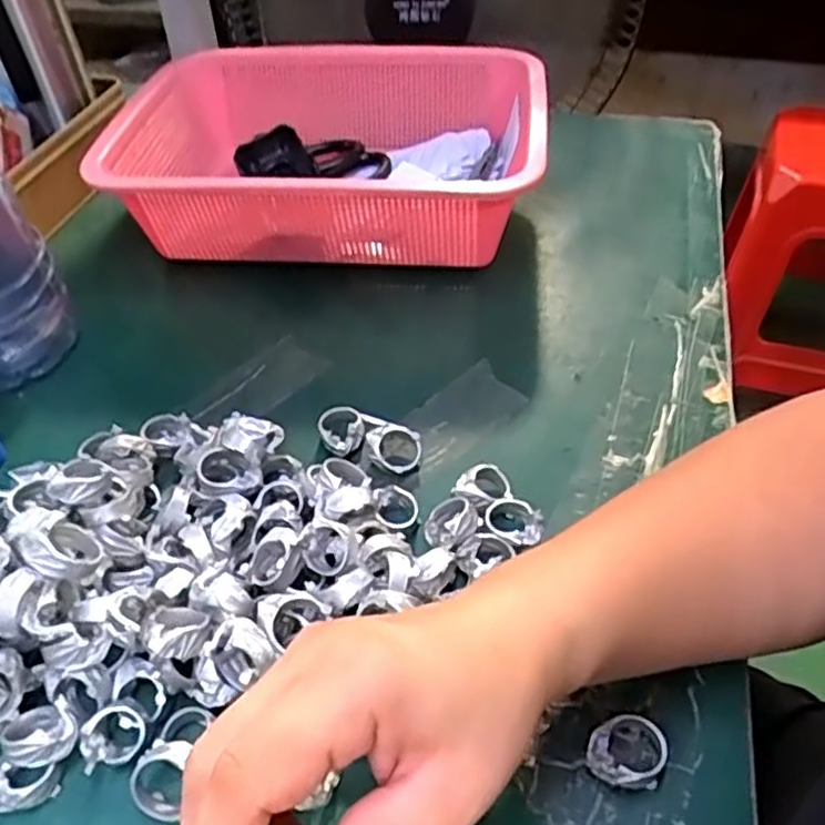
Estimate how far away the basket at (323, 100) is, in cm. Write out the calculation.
Opposite edges: (87, 151), (547, 162)
Actual size ≈ 34.2 cm
Size in pixels = √((547 − 87)² + (162 − 151)²) = 460 px
Focal length ≈ 750 px
Depth = focal length × actual size / size in pixels = 750 × 34.2 / 460 = 55.8 cm
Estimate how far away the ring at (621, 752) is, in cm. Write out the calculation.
Opposite edges: (585, 752), (669, 752)
Actual size ≈ 3.2 cm
Size in pixels = 669 − 585 = 84 px
Depth = focal length × actual size / size in pixels = 750 × 3.2 / 84 = 28.6 cm
